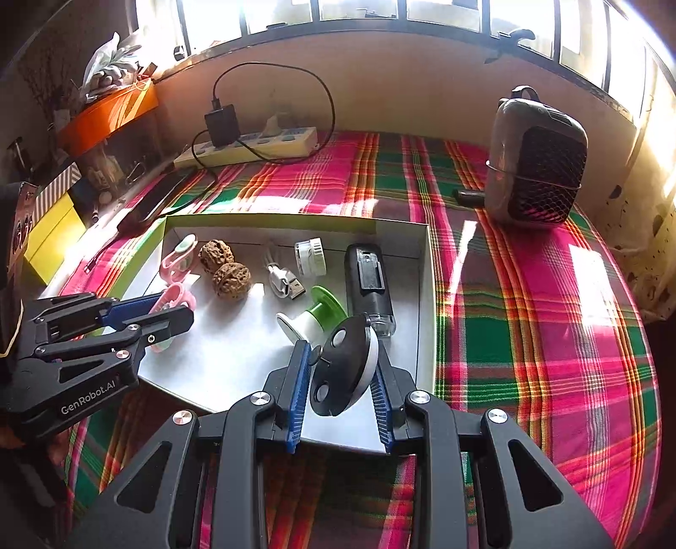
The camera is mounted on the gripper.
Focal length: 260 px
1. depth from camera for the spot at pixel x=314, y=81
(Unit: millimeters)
351 mm
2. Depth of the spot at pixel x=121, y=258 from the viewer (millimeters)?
240 mm
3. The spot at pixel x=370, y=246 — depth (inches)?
7.3 in
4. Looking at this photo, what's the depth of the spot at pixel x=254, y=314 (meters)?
0.178 m
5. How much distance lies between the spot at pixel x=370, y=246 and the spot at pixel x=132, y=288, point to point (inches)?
8.3 in
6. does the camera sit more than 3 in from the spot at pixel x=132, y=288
Yes
